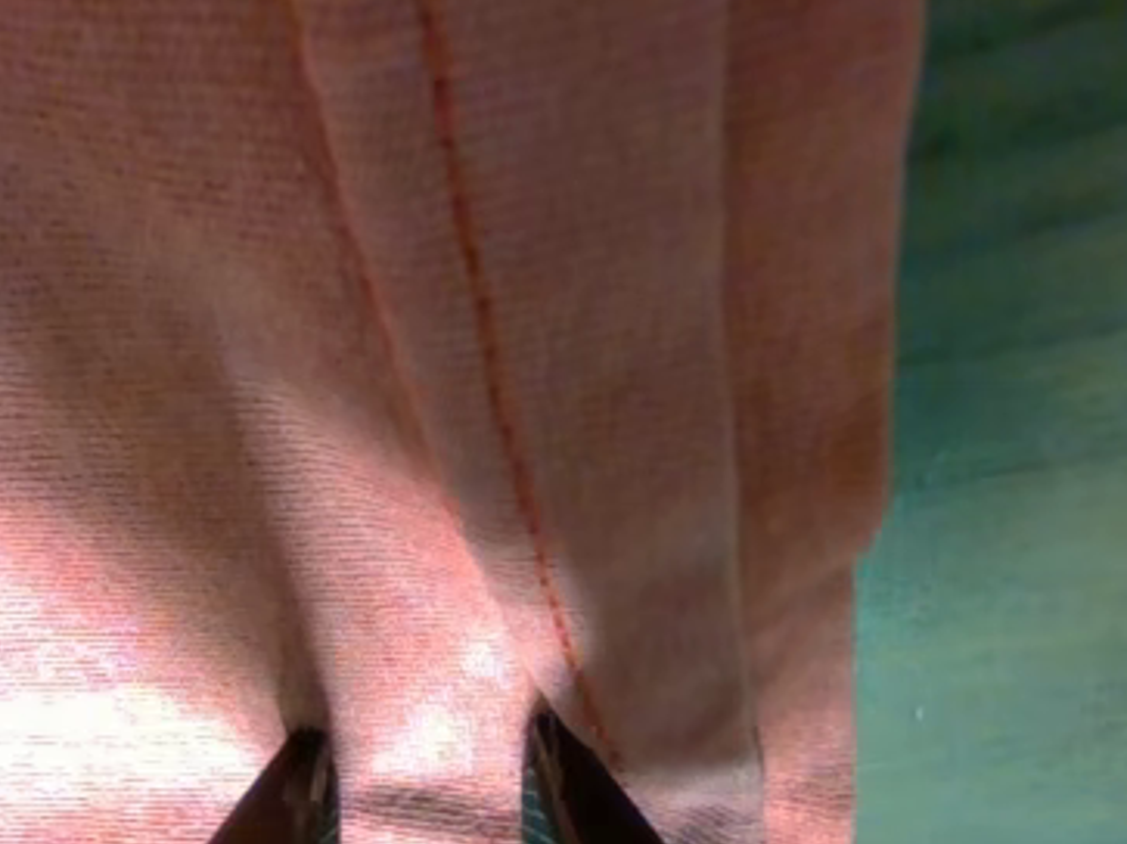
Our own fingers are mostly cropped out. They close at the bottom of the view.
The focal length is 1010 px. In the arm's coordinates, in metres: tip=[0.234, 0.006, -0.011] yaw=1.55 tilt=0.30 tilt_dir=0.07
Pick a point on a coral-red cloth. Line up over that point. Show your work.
Coral-red cloth: pixel (169, 290)
Spot straight below the gripper: (422, 767)
Gap right in the image ≈ -0.016 m
Gap up in the image ≈ 0.053 m
Image right, in the arm's axes = (cos(yaw), sin(yaw)) = (cos(1.55), sin(1.55)) = (0.021, 1.000)
Image up, in the arm's axes = (-sin(yaw), cos(yaw)) = (-1.000, 0.021)
Move = gap right · image right + gap up · image up = -0.016 · (0.021, 1.000) + 0.053 · (-1.000, 0.021) = (-0.053, -0.015) m
New position = tip + move = (0.234, 0.006) + (-0.053, -0.015) = (0.181, -0.009) m
Length of the move = √((-0.053)² + (-0.015)²) = 0.055 m
Lined up before the move (within 0.02 m)? 0.055 ≥ 0.02, so no
